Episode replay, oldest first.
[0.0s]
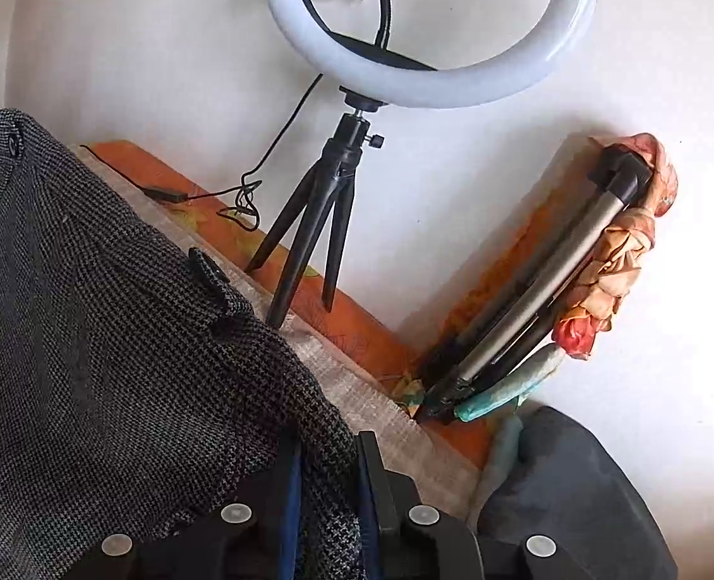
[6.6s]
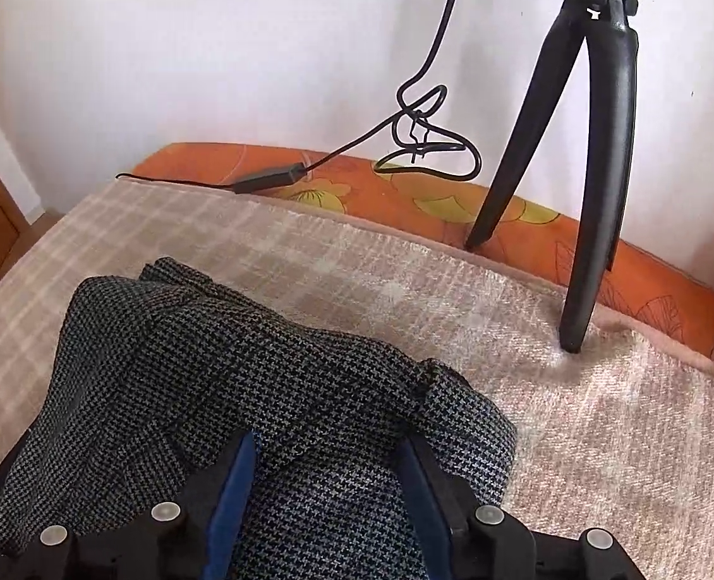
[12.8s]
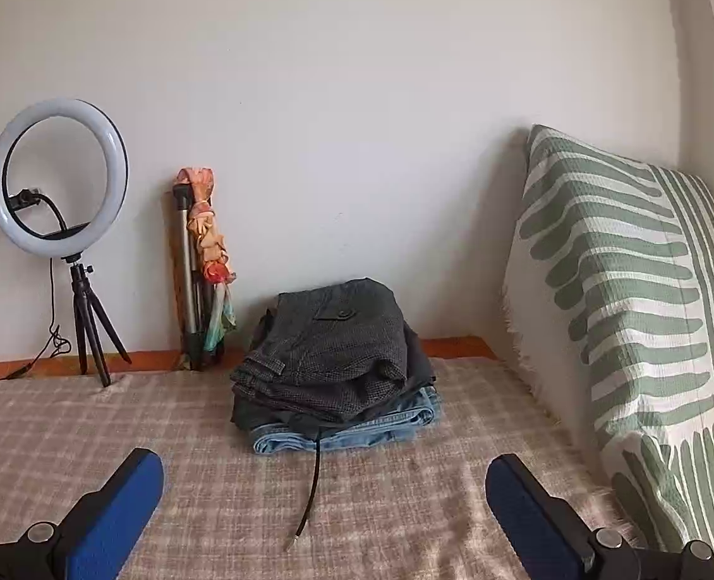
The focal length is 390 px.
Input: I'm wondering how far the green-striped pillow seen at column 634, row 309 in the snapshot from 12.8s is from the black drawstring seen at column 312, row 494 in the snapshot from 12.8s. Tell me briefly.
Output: I get 49.2cm.
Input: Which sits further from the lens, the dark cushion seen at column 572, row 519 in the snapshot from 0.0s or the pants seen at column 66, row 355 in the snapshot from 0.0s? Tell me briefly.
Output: It's the dark cushion.
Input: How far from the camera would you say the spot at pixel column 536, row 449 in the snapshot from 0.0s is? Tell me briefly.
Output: Roughly 31.1cm from the viewpoint.
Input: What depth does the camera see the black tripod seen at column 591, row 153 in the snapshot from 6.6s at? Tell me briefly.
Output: 13.8cm from the camera.
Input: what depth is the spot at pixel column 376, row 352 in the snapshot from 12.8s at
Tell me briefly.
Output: I'd say 45.2cm.
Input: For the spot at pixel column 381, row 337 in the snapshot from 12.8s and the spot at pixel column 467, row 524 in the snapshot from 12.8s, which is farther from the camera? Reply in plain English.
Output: The spot at pixel column 381, row 337 in the snapshot from 12.8s.
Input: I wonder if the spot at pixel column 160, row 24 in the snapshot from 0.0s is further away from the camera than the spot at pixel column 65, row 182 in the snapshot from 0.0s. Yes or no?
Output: Yes
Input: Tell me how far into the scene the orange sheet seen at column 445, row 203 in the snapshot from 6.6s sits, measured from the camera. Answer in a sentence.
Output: The orange sheet seen at column 445, row 203 in the snapshot from 6.6s sits about 27.1cm away.
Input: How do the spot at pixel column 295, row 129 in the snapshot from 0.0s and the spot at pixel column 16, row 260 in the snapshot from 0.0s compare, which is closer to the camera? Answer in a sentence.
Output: I'd say the spot at pixel column 16, row 260 in the snapshot from 0.0s.
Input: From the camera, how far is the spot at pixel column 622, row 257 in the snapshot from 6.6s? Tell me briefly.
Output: Depth: 22.3cm.
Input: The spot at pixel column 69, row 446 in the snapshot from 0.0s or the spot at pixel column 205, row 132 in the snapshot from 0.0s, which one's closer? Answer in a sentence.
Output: The spot at pixel column 69, row 446 in the snapshot from 0.0s is closer to the camera.
